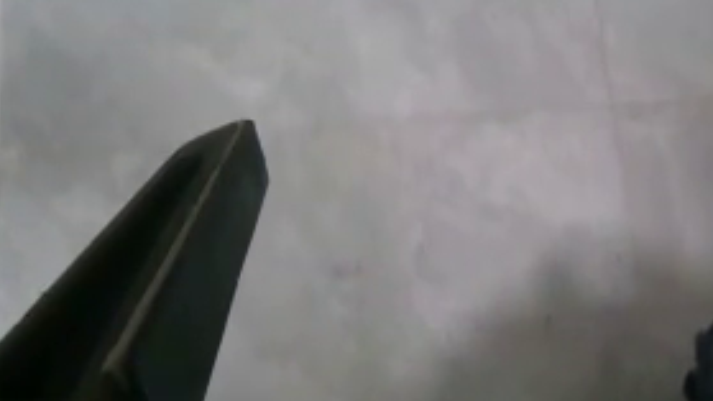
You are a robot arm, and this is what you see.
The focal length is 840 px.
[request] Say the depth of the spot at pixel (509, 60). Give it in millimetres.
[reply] Estimated at 765 mm.
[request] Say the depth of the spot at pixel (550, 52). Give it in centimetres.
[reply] It's about 76.1 cm away.
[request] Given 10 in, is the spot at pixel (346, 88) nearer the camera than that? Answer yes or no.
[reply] No
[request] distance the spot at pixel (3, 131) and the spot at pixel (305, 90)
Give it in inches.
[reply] That's roughly 10.4 in.
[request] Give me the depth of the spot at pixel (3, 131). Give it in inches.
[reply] 31.5 in, roughly.
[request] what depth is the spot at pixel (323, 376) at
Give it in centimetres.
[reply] Approximately 73.0 cm.
